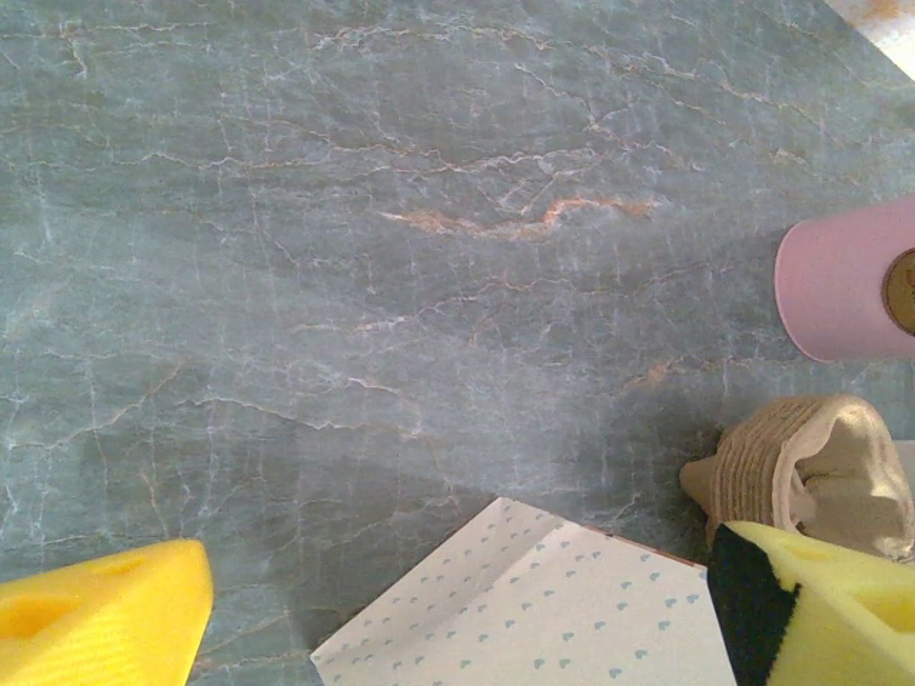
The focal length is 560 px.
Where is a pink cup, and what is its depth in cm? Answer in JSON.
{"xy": [834, 263], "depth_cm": 35.7}
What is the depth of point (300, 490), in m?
0.24
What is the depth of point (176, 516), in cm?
21.6
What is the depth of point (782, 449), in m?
0.27
